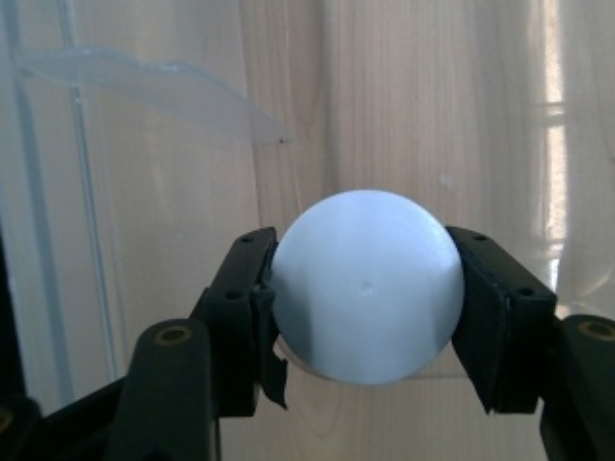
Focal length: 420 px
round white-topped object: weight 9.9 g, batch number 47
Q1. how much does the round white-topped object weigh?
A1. it weighs 9.9 g.

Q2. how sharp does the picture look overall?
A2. it's a bit soft and grainy, without much fine detail.

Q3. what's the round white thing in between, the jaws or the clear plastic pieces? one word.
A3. jaws

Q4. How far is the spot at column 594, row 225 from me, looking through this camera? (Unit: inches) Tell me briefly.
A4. The distance from the camera to the spot at column 594, row 225 is 5.6 inches.

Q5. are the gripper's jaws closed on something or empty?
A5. closed on something

